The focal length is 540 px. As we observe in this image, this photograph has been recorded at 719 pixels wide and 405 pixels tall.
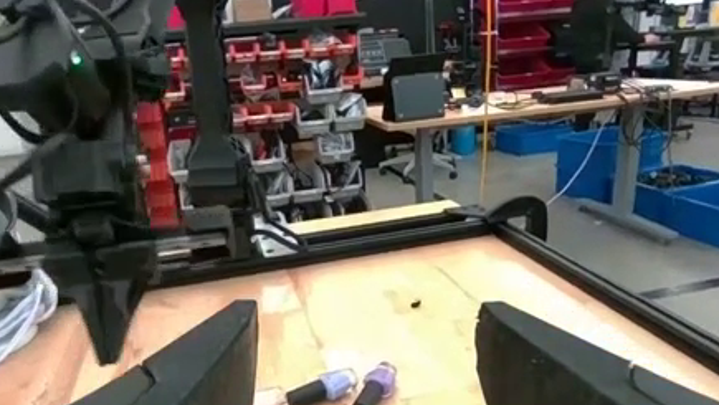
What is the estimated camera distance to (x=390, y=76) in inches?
88.36

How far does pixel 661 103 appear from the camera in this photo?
2.681 meters

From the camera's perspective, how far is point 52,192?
1.065 ft

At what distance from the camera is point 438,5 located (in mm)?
4796

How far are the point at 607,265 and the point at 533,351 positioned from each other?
277.6 centimetres

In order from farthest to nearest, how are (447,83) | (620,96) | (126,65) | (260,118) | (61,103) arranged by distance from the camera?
1. (620,96)
2. (447,83)
3. (260,118)
4. (126,65)
5. (61,103)

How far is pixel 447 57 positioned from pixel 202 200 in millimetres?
1874

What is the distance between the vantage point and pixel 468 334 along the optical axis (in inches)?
20.78

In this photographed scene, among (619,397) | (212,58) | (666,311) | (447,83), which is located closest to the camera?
(619,397)

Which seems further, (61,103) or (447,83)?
(447,83)

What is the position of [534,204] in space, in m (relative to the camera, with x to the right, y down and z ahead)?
(0.248, 0.004, 0.790)

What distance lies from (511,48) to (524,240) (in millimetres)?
3938

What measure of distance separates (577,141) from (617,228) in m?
0.618

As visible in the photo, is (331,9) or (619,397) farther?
(331,9)

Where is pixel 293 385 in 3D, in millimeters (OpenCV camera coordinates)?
(-59, 161, 460)

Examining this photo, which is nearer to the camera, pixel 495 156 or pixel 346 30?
pixel 346 30

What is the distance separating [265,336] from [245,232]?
186mm

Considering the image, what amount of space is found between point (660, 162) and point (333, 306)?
335.8 cm

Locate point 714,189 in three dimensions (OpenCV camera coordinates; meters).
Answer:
(1.863, -0.064, 2.990)

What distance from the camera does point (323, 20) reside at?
2.192 metres

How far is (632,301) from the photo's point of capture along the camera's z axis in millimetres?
549

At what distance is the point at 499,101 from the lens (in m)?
2.592

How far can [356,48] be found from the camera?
90.73 inches
